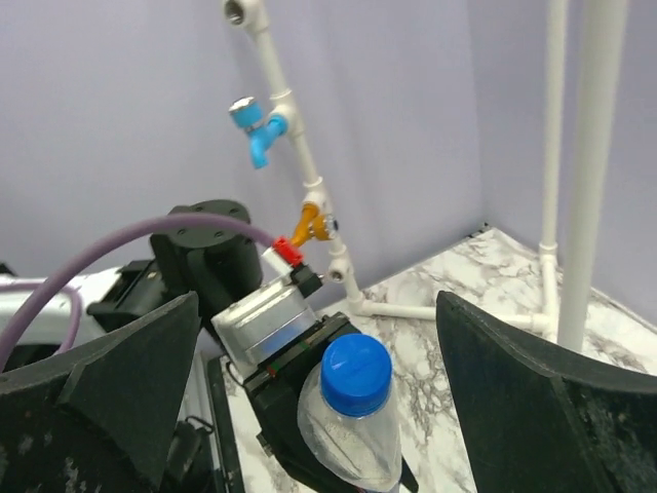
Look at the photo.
How far back from the lens is the bottle? Round it.
Answer: The depth of the bottle is 18 centimetres.
I need the width of the blue cap seen at (356, 364). Round it.
Answer: The real width of the blue cap seen at (356, 364) is roughly 3 centimetres.
how far is the bottle seen at (347, 420) from the blue cap seen at (356, 364) in real life
Round it.
Answer: The vector from the blue cap seen at (356, 364) to the bottle seen at (347, 420) has a length of 3 centimetres.
please estimate depth for the blue cap seen at (356, 364)
Round it.
Answer: The camera is separated from the blue cap seen at (356, 364) by 17 centimetres.
